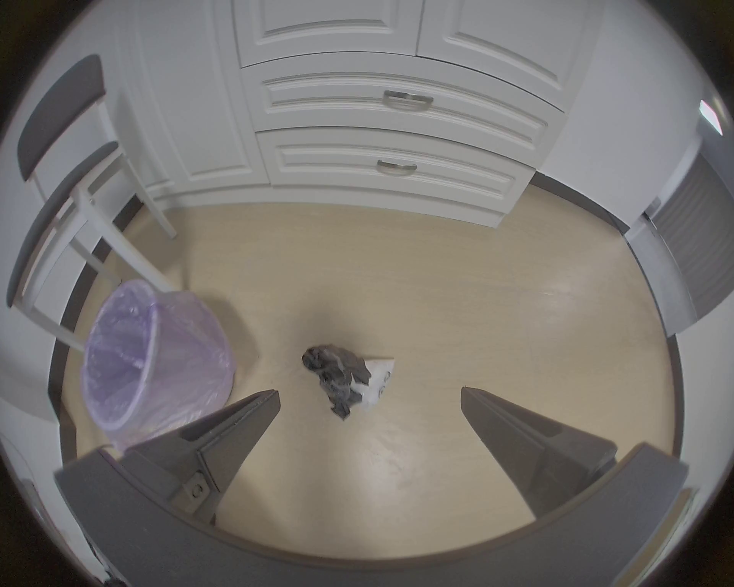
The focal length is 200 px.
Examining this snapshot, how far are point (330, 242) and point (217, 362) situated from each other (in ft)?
1.360

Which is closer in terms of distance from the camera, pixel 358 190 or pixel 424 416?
pixel 424 416

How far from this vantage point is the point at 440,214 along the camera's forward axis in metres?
0.618

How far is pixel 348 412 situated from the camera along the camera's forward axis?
0.287 meters

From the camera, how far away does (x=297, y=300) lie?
1.525 ft

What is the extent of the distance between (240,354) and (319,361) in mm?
273

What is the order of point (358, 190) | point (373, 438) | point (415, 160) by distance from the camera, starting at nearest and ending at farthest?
point (373, 438) → point (415, 160) → point (358, 190)

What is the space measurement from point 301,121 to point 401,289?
503 mm

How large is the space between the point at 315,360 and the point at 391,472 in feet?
0.928

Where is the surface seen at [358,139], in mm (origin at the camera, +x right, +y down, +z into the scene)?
(-21, -395, 429)

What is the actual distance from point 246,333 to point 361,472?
38.6 cm

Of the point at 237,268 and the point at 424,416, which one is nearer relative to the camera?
the point at 424,416

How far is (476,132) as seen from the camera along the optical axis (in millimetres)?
358

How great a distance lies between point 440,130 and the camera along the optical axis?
1.235ft

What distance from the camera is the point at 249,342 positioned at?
16.05 inches

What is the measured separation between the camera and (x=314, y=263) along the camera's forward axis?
0.519 meters

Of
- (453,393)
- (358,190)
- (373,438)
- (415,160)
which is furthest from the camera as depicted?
(358,190)

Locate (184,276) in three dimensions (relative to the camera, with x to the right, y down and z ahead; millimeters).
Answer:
(-573, -54, 482)

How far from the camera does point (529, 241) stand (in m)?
0.621

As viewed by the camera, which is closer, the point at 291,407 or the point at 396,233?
the point at 291,407

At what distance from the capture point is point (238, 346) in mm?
402

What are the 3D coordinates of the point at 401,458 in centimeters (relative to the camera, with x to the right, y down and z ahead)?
(6.7, 31.7, 31.2)

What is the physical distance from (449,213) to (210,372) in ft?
2.427
